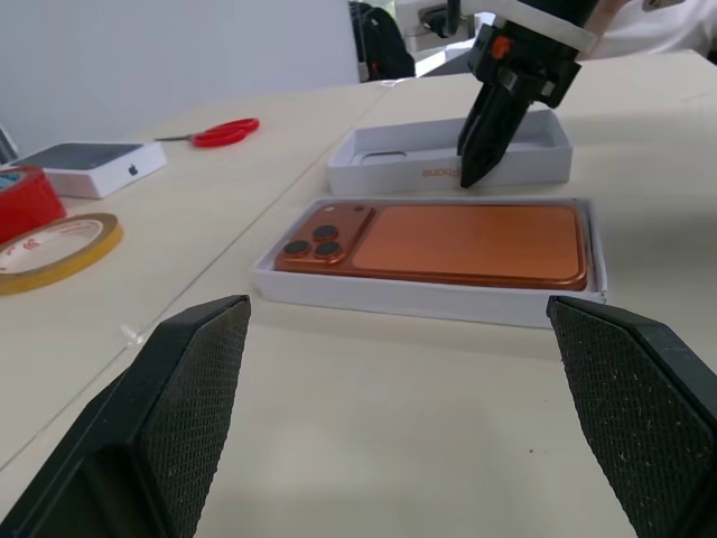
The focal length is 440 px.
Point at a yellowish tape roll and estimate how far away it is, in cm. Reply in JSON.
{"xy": [38, 268], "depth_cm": 31.3}
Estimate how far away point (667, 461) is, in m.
0.063
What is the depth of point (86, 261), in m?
0.324
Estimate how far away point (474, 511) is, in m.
0.133
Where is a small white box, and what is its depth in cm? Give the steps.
Position in the image: (446, 302)
Edges: (261, 258), (604, 263)
Size in pixels = √((604 − 261)² + (263 − 258)²) = 343 px
Physical size ≈ 17.8 cm
Depth = focal length × physical size / size in pixels = 440 × 17.8 / 343 = 22.8 cm
